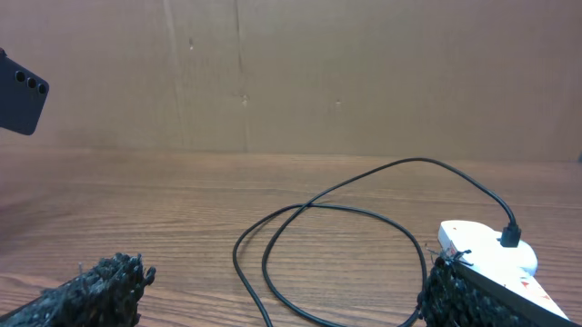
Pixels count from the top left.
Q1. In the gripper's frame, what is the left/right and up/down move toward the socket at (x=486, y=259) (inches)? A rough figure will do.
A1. right 7 in; down 5 in

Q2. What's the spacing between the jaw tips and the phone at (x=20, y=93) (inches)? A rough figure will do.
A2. 16 in

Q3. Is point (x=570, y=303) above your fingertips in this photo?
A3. no

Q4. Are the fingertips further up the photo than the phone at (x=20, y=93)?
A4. no

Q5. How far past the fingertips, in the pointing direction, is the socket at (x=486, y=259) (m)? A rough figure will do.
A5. 0.14 m

